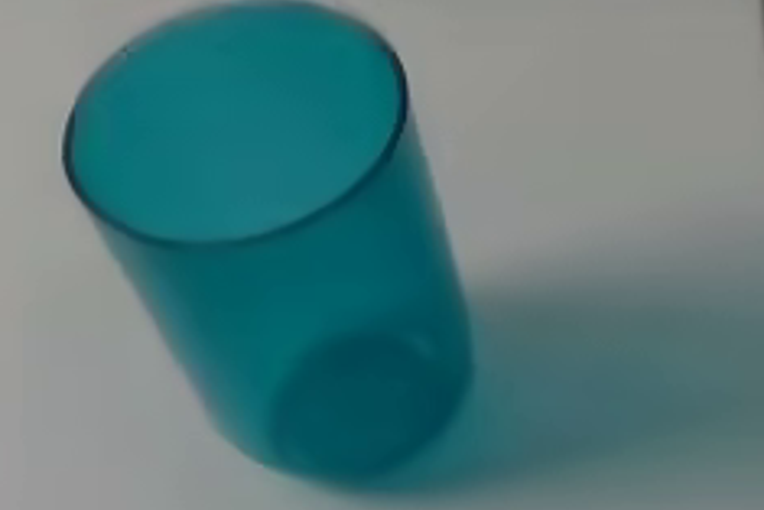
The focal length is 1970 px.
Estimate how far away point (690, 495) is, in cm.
45.1
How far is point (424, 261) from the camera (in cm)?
42.5
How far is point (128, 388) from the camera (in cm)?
48.4
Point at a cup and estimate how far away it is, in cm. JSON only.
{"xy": [245, 164], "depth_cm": 43.7}
